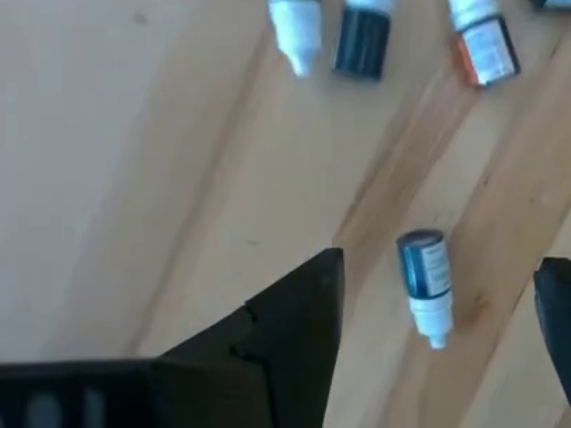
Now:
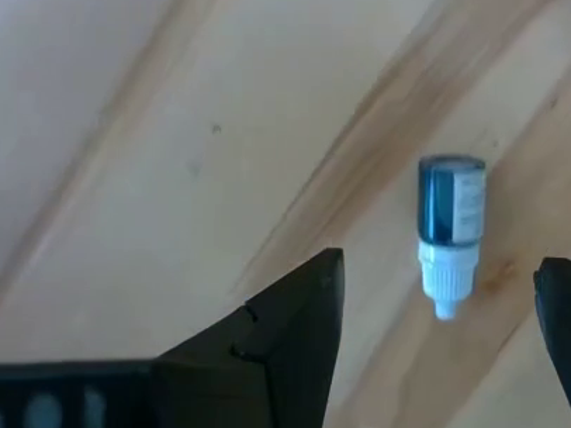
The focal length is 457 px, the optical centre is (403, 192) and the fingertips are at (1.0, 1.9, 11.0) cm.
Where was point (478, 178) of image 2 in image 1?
[439, 246]
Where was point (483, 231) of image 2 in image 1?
[451, 281]
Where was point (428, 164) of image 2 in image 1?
[402, 243]
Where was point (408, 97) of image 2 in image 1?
[383, 194]
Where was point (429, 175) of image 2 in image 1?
[404, 251]
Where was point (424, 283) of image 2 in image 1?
[418, 325]
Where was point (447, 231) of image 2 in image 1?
[425, 288]
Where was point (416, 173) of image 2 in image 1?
[396, 250]
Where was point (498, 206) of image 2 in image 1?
[461, 258]
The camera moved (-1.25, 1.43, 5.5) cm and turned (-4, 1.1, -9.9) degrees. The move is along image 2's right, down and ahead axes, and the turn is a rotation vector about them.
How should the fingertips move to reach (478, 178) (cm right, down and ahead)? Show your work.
Same point in image 1: (439, 246)
Lens distortion: small
Corrected for the turn = (439, 246) rotated by (4, -1.1, 9.9) degrees = (423, 219)
Shift in x = 423 − 478 = -55 px
Pixels from centre = 423 − 403 = 20 px
Depth = (focal length × move right − pixels from centre × move ahead) / shift = (457 × (-1.25) − 20 × 5.5) / (-55) = (-571.25 − 110) / (-55) = -681.25 / (-55) = 12.4 cm
Right of the camera = (x − centre x) × depth / focal length = (478 − 403) × 12.4 / 457 = 2.0 cm
Down from the camera = (y − centre y) × depth / focal length = (178 − 192) × 12.4 / 457 = -0.4 cm
From the fingertips = (right, down, depth) − fingertips = (2.0, -0.4, 12.4) − (1.0, 1.9, 11.0) = (1.0, -2.3, 1.4) cm
Would the fingertips close on that exact spot? no
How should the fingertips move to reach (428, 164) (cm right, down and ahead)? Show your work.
Same point in image 1: (402, 243)
Lens distortion: small
Corrected for the turn = (402, 243) rotated by (4, -1.1, 9.9) degrees = (387, 209)
Shift in y = 209 − 164 = 45 px
Pixels from centre = 209 − 192 = 17 px
Depth = (focal length × move down − pixels from centre × move ahead) / shift = (457 × 1.43 − 17 × 5.5) / 45 = (653.51 − 93.5) / 45 = 560.01 / 45 = 12.4 cm
Right of the camera = (x − centre x) × depth / focal length = (428 − 403) × 12.4 / 457 = 0.7 cm
Down from the camera = (y − centre y) × depth / focal length = (164 − 192) × 12.4 / 457 = -0.8 cm
From the fingertips = (right, down, depth) − fingertips = (0.7, -0.8, 12.4) − (1.0, 1.9, 11.0) = (-0.3, -2.7, 1.4) cm
Would the fingertips close on that exact spot? no
